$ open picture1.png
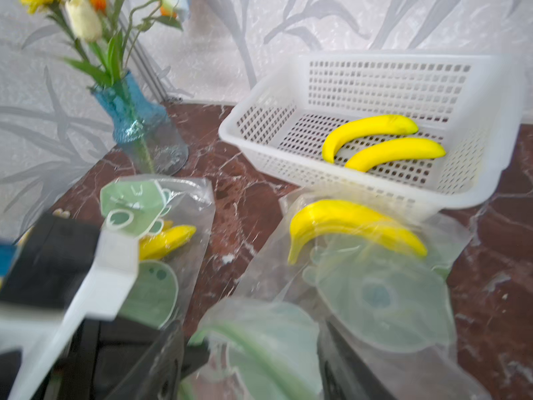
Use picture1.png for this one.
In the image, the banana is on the right.
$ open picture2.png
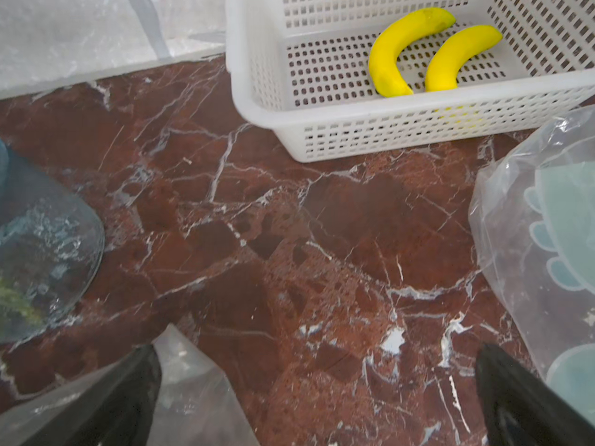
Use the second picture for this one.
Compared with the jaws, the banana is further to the right in the image.
